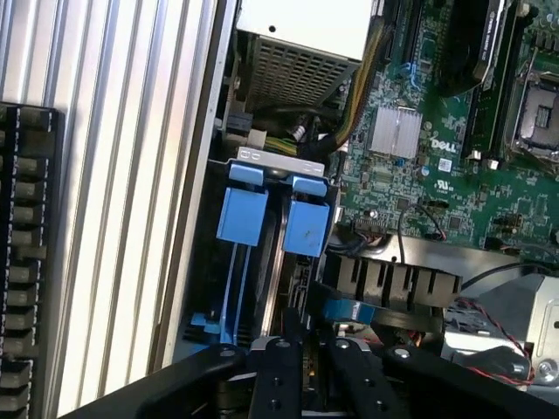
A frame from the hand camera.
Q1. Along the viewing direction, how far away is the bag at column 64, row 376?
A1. I can't find the bag in this picture.

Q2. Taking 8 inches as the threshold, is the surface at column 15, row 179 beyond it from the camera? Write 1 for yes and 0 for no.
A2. 1

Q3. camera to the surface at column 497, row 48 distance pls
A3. about 10.2 inches

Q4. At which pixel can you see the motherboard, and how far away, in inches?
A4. column 436, row 145, 13.1 inches

